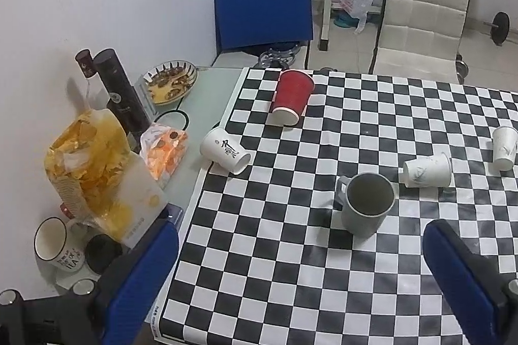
<question>If you trim the photo inward from its left edge, which gets cut off first, the red cup at pixel [292, 97] or the white mug at pixel [56, 244]?</question>
<answer>the white mug</answer>
<question>A person facing toward the camera: which side of the white mug at pixel [56, 244] is the white paper cup at pixel [427, 170] on for them, right or left?</question>
<answer>left</answer>
<question>Of right or left, which half of the picture lacks the grey mug at pixel [366, 204]?</question>
<answer>left</answer>
<question>Would shoving the bowl at pixel [169, 83] rightward bring it closer to the middle of the picture?</question>
<answer>yes</answer>
